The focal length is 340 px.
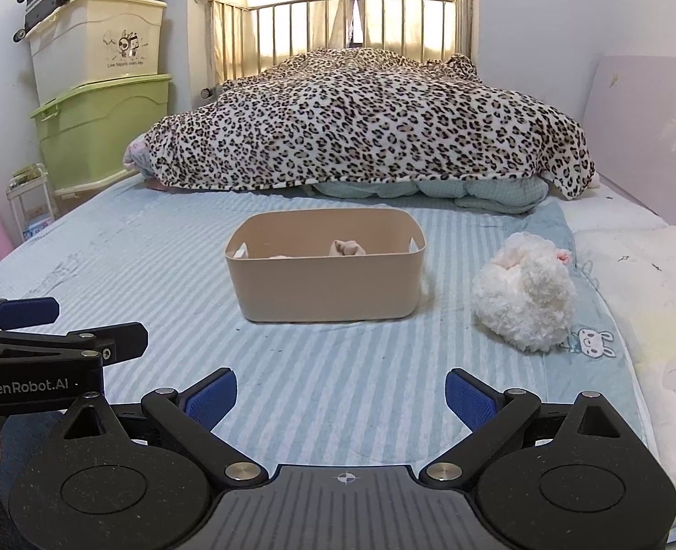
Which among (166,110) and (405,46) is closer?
(166,110)

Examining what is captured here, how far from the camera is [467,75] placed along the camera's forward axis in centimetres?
125.3

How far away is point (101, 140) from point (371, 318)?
1408 millimetres

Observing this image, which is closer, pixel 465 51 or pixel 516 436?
pixel 516 436

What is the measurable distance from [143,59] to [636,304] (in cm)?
202.0

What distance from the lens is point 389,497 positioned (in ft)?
0.163

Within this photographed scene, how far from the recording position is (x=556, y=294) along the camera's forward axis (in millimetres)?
387

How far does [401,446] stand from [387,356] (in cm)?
14.2

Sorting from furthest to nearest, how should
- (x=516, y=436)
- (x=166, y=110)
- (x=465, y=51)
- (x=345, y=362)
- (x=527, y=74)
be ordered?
(x=166, y=110) → (x=465, y=51) → (x=527, y=74) → (x=345, y=362) → (x=516, y=436)

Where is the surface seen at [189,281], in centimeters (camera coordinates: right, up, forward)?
(-28.6, -1.0, 61.6)

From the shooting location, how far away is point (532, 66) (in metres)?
1.127

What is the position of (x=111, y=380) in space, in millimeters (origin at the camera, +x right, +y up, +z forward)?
(-331, -148, 400)

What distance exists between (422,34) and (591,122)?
1.184 meters

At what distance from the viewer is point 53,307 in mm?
181

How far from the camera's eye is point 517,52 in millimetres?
1114

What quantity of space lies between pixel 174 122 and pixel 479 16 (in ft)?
4.408

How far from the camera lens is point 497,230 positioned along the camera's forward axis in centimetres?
79.3

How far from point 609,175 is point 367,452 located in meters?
1.322

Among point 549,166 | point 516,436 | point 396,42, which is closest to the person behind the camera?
point 516,436

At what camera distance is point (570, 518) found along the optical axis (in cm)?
3.5

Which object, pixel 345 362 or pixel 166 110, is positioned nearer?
pixel 345 362

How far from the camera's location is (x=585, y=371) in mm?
386

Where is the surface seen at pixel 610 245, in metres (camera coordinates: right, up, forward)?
(0.593, 0.073, 0.570)
